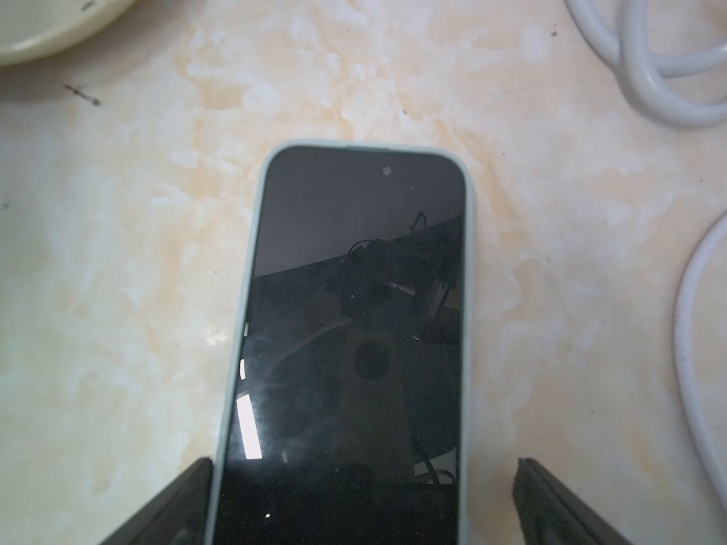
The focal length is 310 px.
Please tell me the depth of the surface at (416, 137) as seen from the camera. It's about 122 millimetres away.
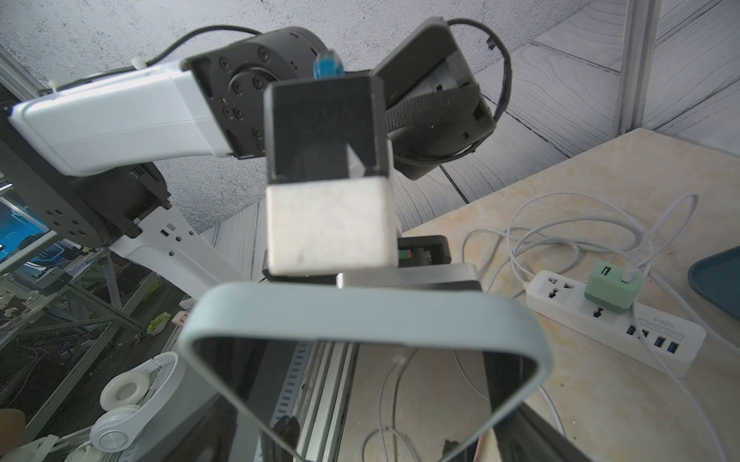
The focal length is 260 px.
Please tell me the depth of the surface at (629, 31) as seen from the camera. It's about 459 millimetres away.
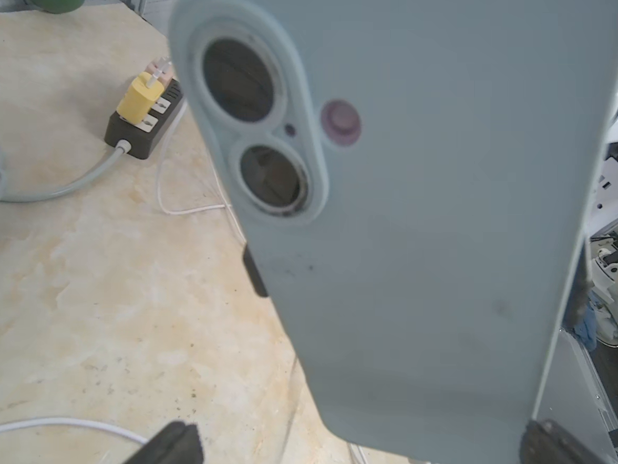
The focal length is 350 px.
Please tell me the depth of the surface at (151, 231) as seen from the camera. It's about 402 millimetres away.
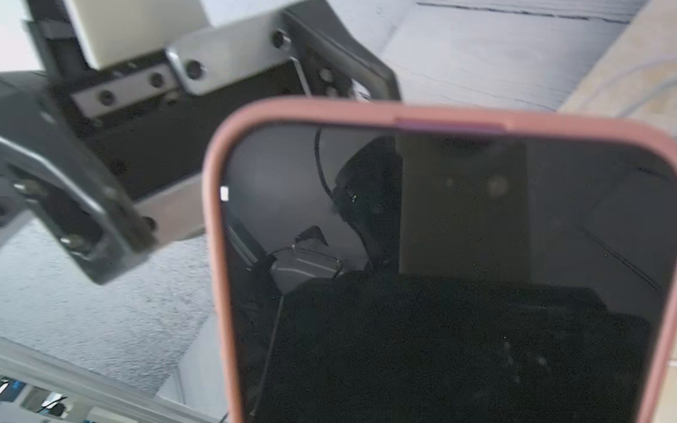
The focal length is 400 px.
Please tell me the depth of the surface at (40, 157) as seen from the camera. It's about 139 millimetres away.
